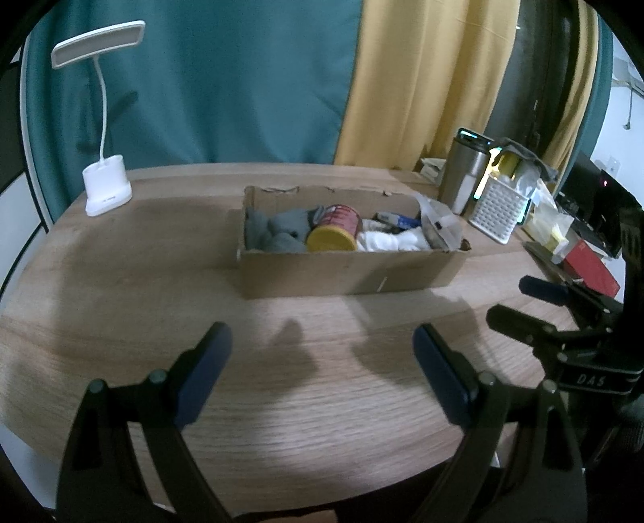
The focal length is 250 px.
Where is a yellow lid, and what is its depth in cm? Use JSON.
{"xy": [325, 237], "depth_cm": 26.2}
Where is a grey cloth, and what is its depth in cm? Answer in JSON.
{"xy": [508, 146], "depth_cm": 34.7}
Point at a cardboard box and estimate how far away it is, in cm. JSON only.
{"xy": [269, 274], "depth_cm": 22.0}
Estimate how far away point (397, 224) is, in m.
0.294
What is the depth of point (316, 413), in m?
0.171
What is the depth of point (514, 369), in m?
0.208
